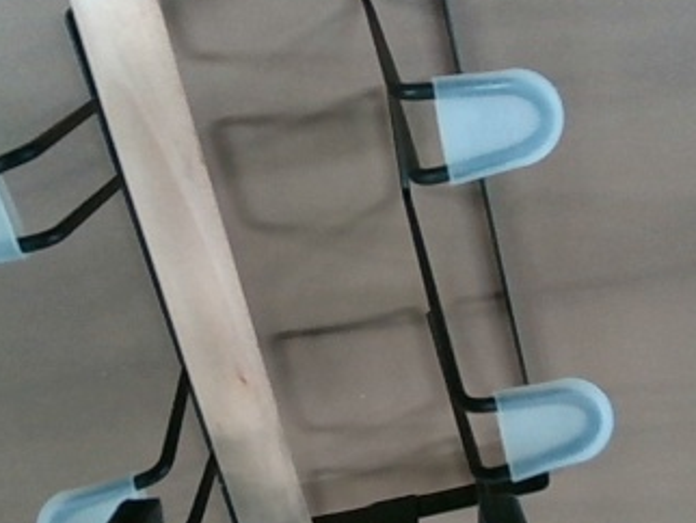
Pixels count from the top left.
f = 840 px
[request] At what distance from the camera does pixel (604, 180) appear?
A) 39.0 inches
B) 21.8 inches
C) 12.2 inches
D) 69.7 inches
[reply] C
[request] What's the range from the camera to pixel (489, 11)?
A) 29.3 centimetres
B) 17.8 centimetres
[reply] A
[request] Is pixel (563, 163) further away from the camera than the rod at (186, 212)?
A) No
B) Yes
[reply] B
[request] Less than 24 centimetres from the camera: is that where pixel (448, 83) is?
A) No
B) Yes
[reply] B
